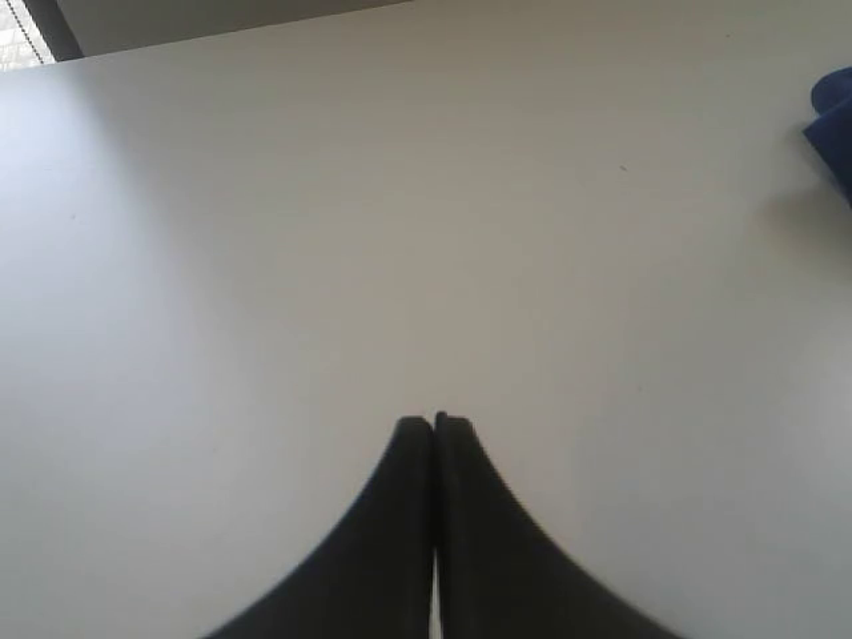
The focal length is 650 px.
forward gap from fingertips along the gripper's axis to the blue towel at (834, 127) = 23.7 centimeters
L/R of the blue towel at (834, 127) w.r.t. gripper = right
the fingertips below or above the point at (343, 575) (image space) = above
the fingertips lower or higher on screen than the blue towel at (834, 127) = lower
